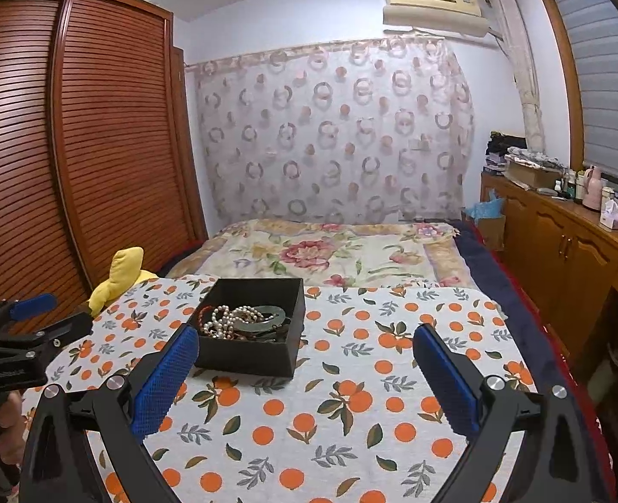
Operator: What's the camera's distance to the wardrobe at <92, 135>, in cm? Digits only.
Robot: 65.9
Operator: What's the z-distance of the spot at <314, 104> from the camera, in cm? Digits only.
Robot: 185.9
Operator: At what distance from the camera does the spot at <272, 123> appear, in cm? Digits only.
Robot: 196.3
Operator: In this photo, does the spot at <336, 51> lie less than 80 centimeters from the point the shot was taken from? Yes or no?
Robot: no
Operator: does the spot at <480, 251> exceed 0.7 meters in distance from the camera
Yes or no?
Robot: yes
